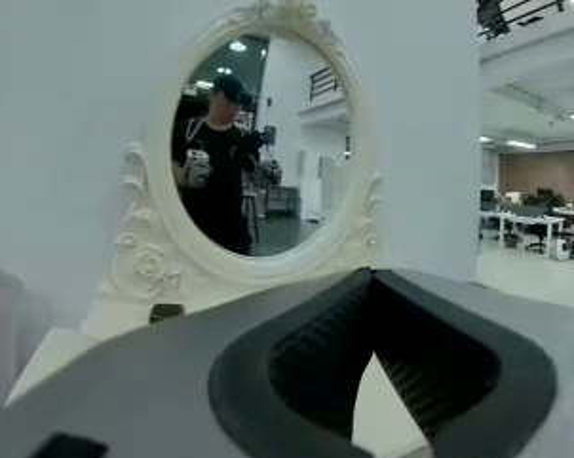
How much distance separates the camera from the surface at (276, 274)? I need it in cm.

72.3

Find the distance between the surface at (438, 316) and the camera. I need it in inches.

3.1

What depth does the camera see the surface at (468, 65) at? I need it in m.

0.835

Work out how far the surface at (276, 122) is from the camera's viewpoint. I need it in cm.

69.1

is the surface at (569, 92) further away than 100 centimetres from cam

Yep.

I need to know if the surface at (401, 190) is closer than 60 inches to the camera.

Yep.

